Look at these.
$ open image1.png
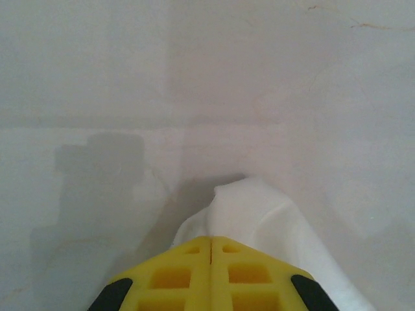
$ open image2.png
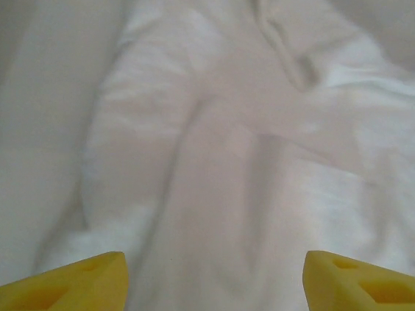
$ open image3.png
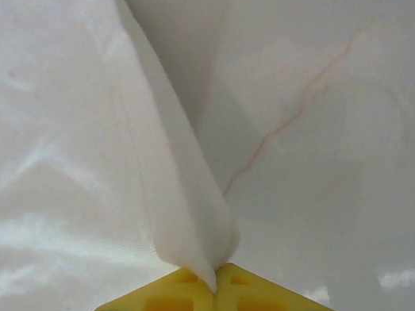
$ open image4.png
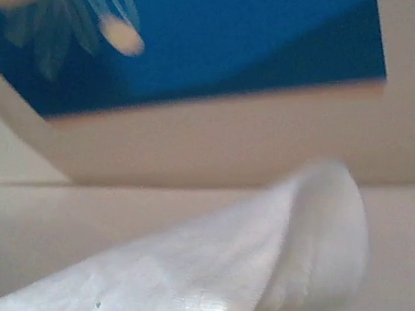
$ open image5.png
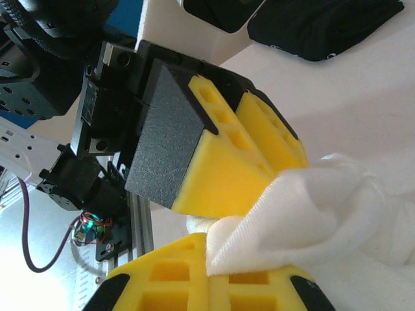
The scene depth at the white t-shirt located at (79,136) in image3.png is 18.2cm.
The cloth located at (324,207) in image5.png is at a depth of 7.6cm.
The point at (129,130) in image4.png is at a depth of 52.4cm.
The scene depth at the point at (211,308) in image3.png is 6.5cm.
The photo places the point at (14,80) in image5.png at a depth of 18.3cm.
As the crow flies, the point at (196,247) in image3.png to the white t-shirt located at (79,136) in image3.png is 12.0cm.
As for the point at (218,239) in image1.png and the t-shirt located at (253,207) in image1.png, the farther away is the t-shirt located at (253,207) in image1.png.
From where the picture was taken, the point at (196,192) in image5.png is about 9.0cm away.
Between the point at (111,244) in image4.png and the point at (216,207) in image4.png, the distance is 14.6cm.
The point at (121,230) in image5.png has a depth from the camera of 42.7cm.
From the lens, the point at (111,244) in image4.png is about 55.1cm away.
